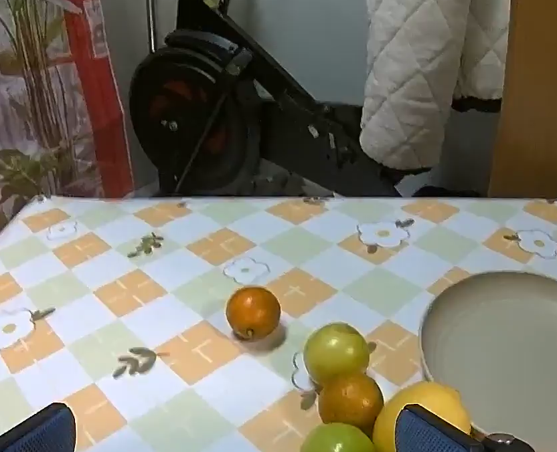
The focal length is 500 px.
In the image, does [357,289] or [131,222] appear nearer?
[357,289]

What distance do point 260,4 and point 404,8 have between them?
29.07 inches

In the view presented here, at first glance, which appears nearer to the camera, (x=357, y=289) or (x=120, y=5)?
(x=357, y=289)

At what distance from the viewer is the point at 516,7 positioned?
0.604 m

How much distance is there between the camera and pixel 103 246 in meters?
0.530

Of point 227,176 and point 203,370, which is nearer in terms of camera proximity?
point 203,370

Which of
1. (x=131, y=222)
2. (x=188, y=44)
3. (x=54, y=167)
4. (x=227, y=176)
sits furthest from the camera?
(x=227, y=176)

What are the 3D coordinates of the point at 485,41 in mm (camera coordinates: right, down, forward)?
(372, -340, 805)

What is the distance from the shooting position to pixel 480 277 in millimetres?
416

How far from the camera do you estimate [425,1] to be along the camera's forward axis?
2.538ft

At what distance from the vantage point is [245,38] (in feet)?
3.968

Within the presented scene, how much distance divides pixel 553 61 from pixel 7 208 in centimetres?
103.8

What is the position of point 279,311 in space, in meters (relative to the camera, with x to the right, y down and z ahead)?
(0.001, 0.068, 0.395)

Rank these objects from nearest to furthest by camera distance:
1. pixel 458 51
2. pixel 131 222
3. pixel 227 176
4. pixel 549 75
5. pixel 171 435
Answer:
pixel 171 435, pixel 131 222, pixel 549 75, pixel 458 51, pixel 227 176

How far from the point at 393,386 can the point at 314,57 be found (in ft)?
4.124

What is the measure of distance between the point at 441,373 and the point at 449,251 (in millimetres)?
176

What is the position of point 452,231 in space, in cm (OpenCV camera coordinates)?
(19.2, 0.3, 53.1)

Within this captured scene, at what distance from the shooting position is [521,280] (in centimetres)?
41.4

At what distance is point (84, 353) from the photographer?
0.389 meters

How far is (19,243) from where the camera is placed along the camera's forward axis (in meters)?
0.545

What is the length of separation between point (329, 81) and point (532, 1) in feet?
2.954

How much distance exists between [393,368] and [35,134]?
2.989ft

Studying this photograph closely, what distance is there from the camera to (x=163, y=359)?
1.257 feet
